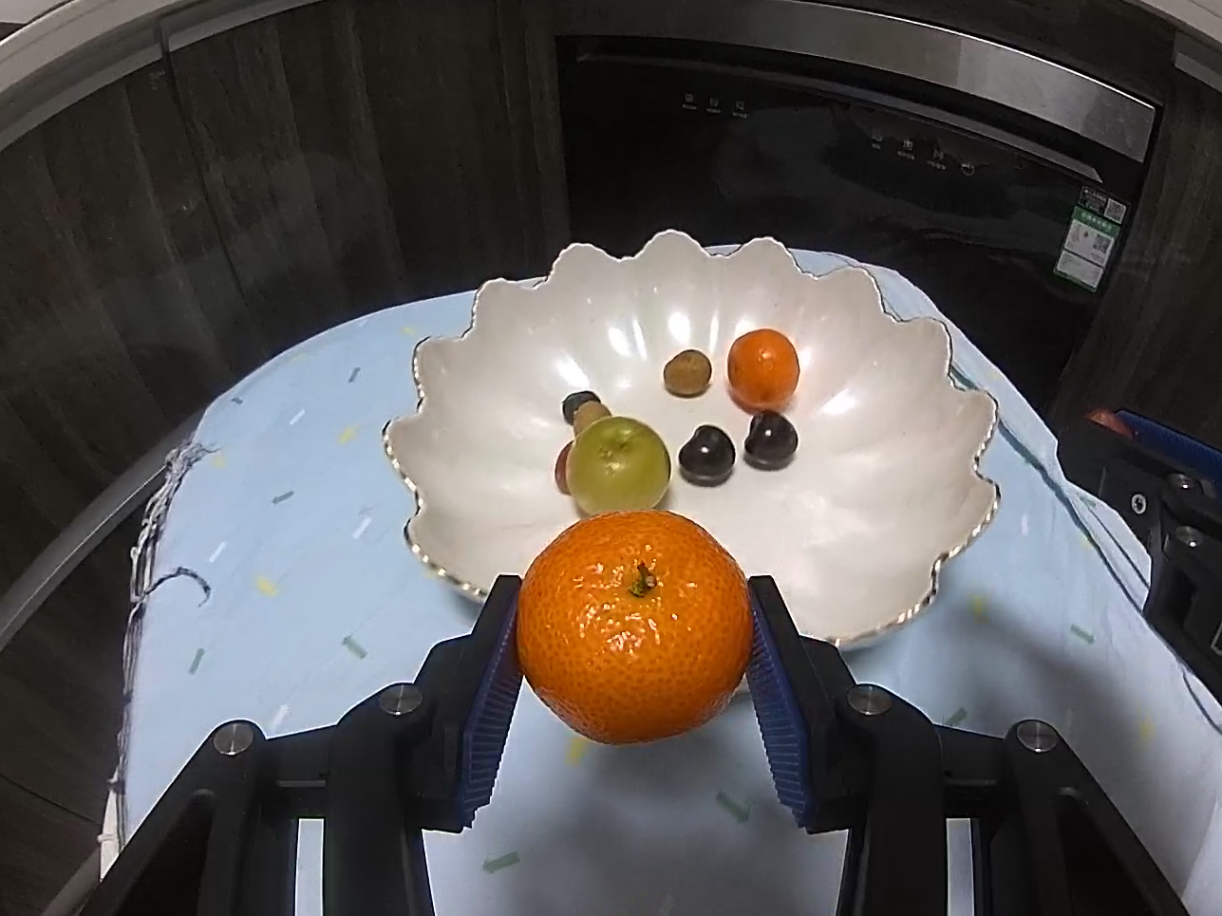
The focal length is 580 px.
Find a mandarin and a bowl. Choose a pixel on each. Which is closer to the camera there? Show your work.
Mandarin: pixel (636, 627), depth: about 9.2 cm
Bowl: pixel (945, 385), depth: about 26.8 cm
Depths: 9.2 < 26.8
Closer to the camera: mandarin
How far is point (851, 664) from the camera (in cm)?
22.8
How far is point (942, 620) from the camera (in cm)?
23.6
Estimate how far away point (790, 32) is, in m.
0.392
